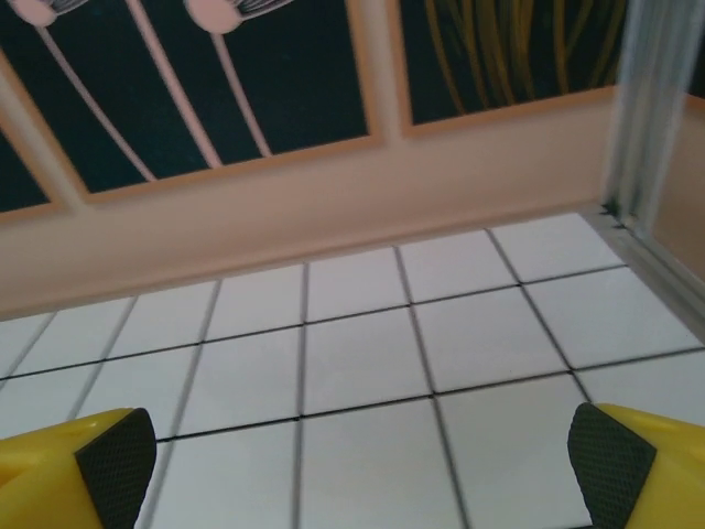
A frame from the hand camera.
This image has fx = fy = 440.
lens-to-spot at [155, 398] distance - 14 in.
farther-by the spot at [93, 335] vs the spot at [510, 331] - 4 in.
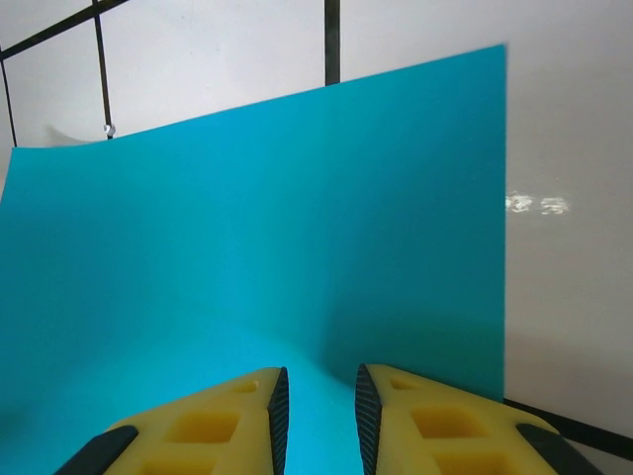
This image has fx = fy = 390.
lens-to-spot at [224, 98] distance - 4 in.
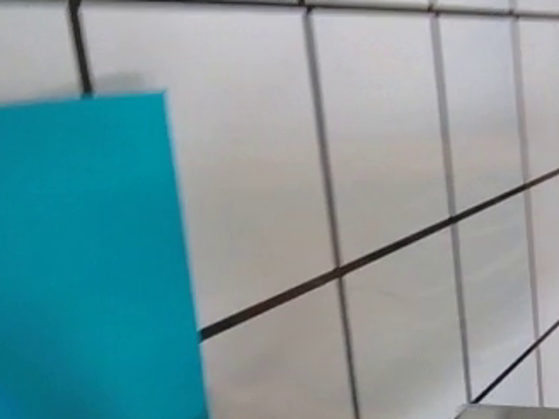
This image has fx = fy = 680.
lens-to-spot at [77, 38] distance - 7 in.
